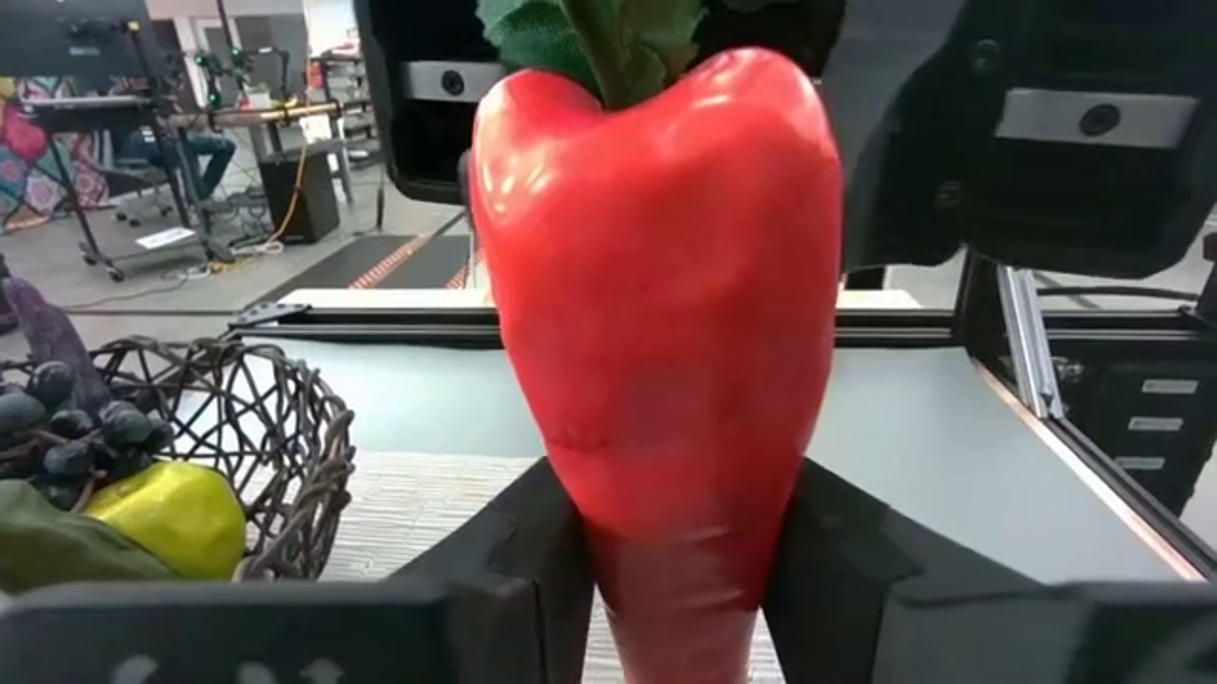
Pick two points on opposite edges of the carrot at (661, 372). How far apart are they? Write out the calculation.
Physical size ~ 3.5 cm
Endpoints: (521, 386), (832, 357)
Size in the image = sqrt((832 - 521)**2 + (386 - 357)**2) = 312 px
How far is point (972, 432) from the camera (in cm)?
44.7
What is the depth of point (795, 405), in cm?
6.9
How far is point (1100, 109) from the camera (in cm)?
10.8
